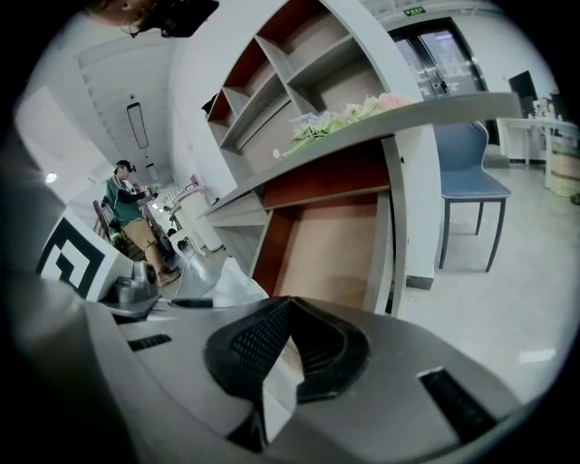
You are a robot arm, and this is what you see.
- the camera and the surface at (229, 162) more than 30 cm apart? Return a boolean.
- true
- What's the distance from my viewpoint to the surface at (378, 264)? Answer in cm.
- 9.8 cm or so.
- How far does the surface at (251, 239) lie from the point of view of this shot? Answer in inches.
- Looks like 34.8 in.
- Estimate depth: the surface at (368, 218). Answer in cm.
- The camera is 17.3 cm from the surface at (368, 218).
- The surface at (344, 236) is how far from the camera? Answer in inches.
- Depth: 7.5 in.
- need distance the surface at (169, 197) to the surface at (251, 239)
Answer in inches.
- Just about 201.8 in.
